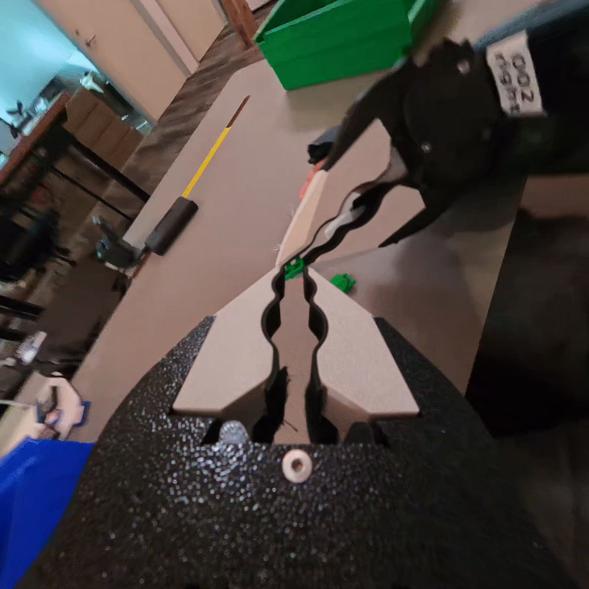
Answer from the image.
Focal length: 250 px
front-most of point 176,138, the green bin at 318,54	The green bin at 318,54.
line length the green bin at 318,54 to point 176,138	310.0 centimeters.
camera depth of point 201,44	369.1 centimeters.
distance from camera to the grey table at 223,191	49.7 centimeters.
